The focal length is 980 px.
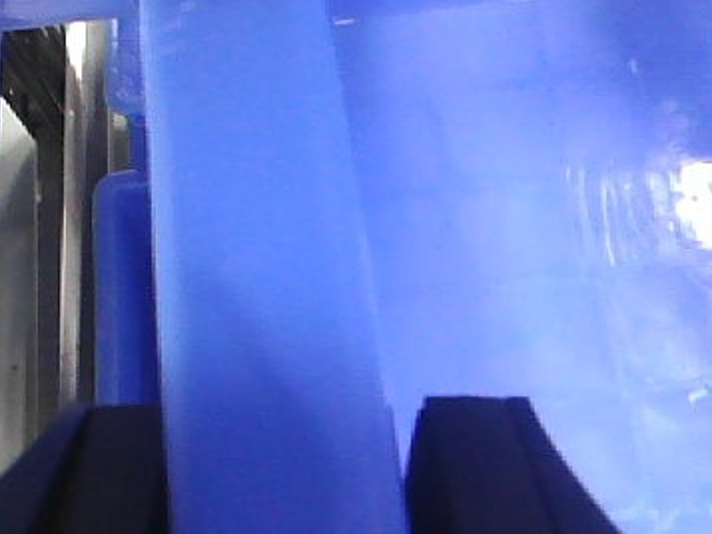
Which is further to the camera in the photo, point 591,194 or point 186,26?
point 591,194

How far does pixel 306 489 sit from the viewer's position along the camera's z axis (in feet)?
0.30

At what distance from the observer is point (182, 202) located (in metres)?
0.10

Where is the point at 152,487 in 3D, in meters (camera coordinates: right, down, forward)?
(-0.019, 0.020, 0.093)

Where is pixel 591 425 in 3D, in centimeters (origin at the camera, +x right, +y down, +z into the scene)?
(6.2, 4.2, 27.4)

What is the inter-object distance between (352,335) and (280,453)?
14 mm

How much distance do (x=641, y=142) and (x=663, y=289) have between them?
45 millimetres

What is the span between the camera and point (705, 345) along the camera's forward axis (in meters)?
0.28

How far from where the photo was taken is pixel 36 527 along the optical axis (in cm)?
8.6

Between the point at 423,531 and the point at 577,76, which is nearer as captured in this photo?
the point at 423,531

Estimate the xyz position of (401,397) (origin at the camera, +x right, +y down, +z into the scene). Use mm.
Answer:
(12, 36, 278)

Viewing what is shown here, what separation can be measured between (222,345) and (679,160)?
0.751 ft

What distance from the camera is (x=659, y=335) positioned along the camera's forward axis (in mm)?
281

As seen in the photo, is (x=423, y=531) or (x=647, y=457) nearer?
(x=423, y=531)

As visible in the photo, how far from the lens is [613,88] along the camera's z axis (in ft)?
0.99

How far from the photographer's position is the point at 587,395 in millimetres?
276

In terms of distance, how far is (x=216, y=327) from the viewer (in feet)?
0.32

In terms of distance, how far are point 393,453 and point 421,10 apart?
241 millimetres

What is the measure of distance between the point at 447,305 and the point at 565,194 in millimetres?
49

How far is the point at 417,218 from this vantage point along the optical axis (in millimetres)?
292

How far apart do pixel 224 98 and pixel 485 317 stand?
7.27 inches
